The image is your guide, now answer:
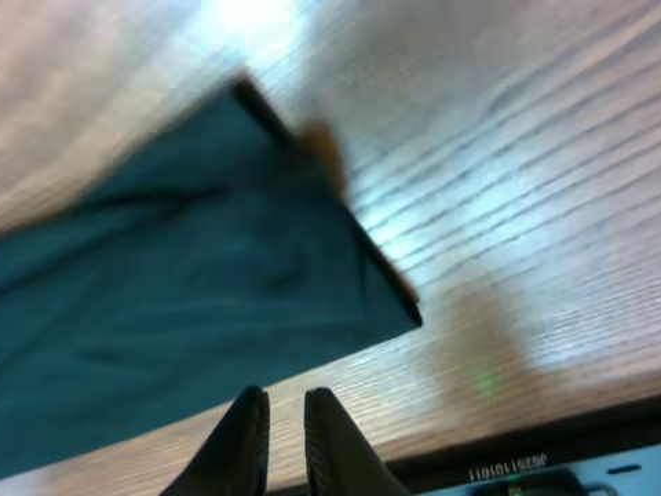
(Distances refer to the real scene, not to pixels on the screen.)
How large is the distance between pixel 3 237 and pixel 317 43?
182mm

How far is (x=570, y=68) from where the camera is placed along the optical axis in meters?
0.163

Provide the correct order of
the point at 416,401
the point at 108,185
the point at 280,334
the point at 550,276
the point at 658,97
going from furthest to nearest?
the point at 416,401 → the point at 280,334 → the point at 550,276 → the point at 108,185 → the point at 658,97

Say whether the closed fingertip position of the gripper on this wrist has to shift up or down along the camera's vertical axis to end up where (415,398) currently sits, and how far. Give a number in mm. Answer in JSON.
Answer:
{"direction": "down", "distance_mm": 55}

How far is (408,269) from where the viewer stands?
215mm

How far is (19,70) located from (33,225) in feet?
0.249

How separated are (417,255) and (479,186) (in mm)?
41

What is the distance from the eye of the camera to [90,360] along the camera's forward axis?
0.246 metres

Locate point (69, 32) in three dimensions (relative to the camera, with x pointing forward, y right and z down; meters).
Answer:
(0.156, -0.097, -0.080)

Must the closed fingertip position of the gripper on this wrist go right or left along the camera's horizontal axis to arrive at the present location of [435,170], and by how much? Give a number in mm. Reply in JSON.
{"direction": "right", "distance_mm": 52}

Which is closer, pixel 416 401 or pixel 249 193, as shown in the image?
pixel 249 193

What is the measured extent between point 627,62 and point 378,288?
0.418ft

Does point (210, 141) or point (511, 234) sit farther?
point (511, 234)

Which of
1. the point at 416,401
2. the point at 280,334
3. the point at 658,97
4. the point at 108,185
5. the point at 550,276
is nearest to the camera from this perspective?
the point at 658,97

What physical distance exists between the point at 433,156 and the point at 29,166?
176 mm

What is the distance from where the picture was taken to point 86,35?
156mm

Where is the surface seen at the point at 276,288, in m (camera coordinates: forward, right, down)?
(0.200, -0.025, 0.018)

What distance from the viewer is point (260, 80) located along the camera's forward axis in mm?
166

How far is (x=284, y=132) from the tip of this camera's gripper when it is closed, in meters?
0.116

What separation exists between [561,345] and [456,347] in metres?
0.051

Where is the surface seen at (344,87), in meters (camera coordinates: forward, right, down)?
(0.167, 0.005, -0.060)

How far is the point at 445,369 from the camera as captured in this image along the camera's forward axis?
254 millimetres

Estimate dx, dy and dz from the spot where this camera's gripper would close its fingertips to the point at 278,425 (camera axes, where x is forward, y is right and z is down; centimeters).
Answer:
(19.8, -2.5, 8.2)

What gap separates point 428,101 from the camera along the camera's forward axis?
17.0 centimetres

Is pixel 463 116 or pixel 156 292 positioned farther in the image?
pixel 156 292

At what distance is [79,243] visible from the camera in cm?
20.0

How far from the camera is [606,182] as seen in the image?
187 millimetres
